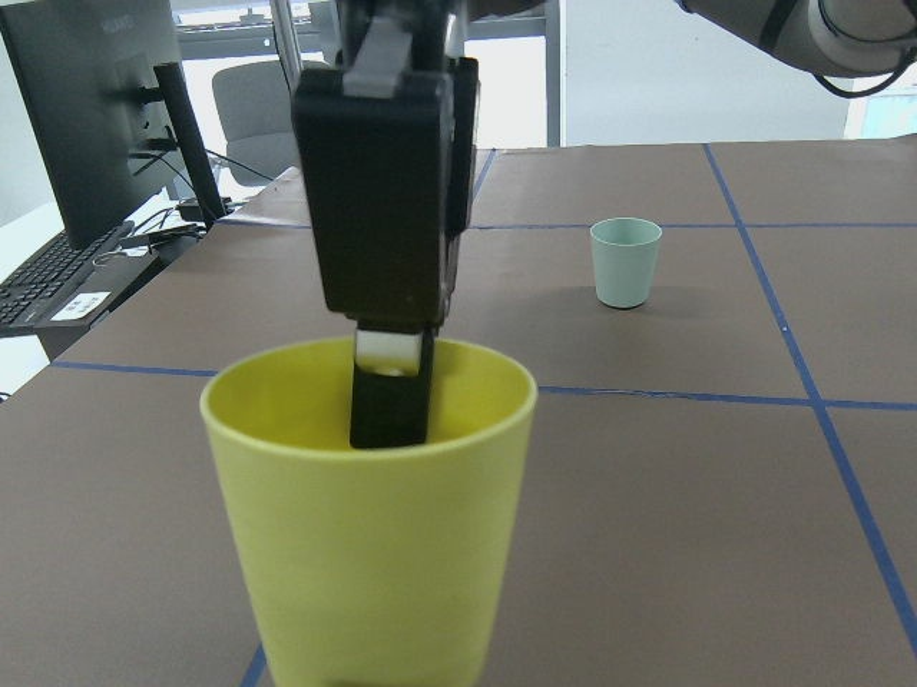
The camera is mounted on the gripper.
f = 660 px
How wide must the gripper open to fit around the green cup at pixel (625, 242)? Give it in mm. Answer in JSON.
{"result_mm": 67}
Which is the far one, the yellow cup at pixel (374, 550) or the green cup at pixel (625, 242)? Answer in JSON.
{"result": "green cup"}
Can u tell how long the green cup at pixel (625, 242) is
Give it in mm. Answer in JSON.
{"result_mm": 105}
